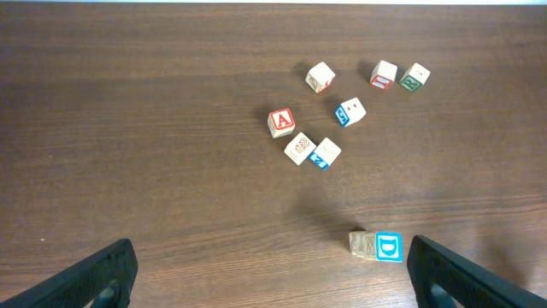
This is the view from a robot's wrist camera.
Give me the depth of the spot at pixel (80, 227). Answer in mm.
approximately 344 mm

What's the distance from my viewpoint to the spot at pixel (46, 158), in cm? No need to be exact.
approximately 36 cm

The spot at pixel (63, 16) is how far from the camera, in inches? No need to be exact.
approximately 17 in

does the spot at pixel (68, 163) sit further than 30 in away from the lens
no

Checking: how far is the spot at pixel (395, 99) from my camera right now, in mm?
approximately 479 mm

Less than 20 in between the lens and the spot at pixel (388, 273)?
yes

